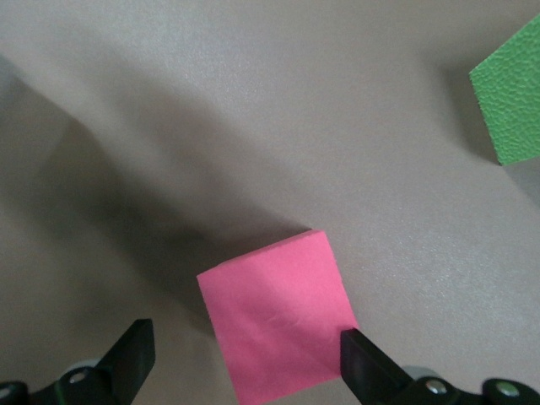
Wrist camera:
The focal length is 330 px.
Treating the picture as a map oriented with north at the top, which is further south: the green block located at (504, 80) or the pink block located at (278, 304)?
The pink block.

Which should a helper touch first if told to work through the objects from left to right in this photo, the pink block located at (278, 304) or the green block located at (504, 80)?
The pink block.

If a robot misplaced the green block located at (504, 80) onto the pink block located at (278, 304)'s location, which direction in the image fixes it, right or left?
Right.

